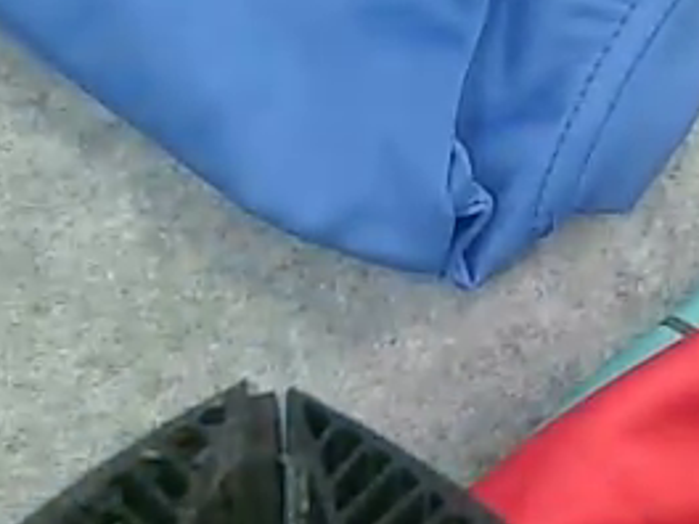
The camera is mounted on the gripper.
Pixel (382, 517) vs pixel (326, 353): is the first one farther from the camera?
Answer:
no
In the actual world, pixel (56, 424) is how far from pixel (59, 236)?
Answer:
about 37 mm
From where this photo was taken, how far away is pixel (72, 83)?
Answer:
about 225 mm
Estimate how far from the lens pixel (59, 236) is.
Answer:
about 228 mm
